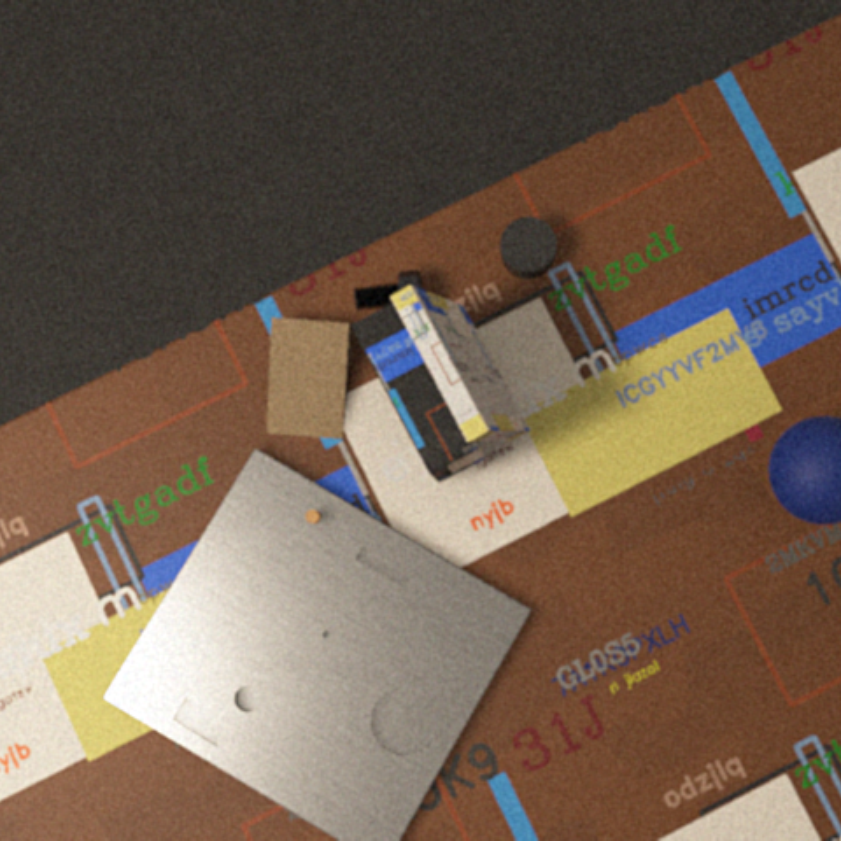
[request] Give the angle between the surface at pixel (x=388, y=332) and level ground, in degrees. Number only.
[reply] 0
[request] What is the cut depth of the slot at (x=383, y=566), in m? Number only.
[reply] 0.004
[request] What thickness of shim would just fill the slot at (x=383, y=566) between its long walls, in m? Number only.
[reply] 0.009
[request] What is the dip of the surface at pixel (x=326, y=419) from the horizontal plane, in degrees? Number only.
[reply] 17
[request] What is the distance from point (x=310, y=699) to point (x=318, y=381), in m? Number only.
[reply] 0.199
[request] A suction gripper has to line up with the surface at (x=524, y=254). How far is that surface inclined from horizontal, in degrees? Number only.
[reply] 0
